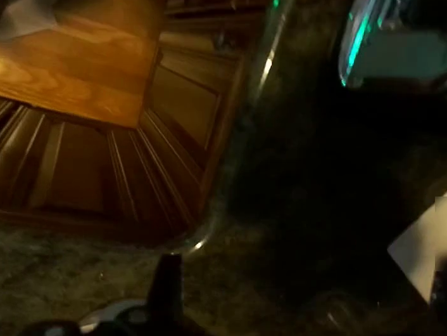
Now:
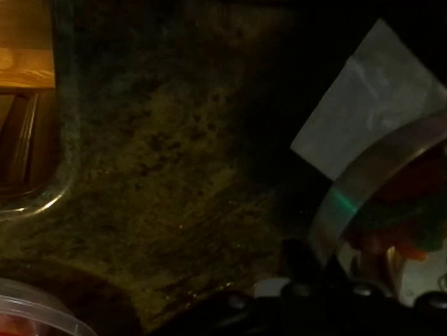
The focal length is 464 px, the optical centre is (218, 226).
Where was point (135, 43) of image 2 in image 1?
[294, 144]
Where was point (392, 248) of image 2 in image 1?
moved
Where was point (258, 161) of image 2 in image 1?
[357, 256]
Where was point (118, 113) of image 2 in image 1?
[263, 195]
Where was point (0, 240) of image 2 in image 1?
[135, 279]
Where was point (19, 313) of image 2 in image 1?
out of view
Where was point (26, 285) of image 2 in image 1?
hidden
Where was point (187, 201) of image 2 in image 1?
[292, 277]
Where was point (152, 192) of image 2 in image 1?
[267, 264]
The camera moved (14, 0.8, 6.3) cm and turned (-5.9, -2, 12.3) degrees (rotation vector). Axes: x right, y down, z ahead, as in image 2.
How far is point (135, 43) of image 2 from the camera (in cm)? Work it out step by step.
In image 1: (294, 144)
Lens distortion: small
Corrected for the turn = (294, 144) rotated by (5.9, 2, -12.3) degrees = (288, 77)
Parallax in x = 288 - 135 = 153 px
Pixels from centre = 288 - 218 = 70 px
Depth = (focal length * move right - pixels from centre * move ahead) / parallax = (464 * 14 - 70 * 6.3) / 153 = (6496 - 441) / 153 = 6055 / 153 = 39.6 cm
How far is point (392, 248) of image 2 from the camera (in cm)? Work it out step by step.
In image 1: it moved, so can't triangulate
Depth by eye ≈ 19.3 cm
